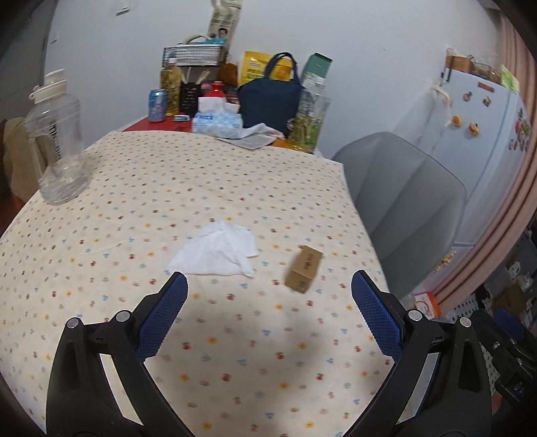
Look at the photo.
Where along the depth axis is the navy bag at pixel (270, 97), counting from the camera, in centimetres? 56.8 cm
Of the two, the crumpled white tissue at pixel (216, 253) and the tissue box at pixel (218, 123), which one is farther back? The tissue box
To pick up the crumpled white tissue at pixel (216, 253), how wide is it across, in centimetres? 9.1 cm
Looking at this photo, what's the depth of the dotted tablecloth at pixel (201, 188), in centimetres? 33.6 cm
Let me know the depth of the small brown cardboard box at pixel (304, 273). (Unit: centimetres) 21.3 cm
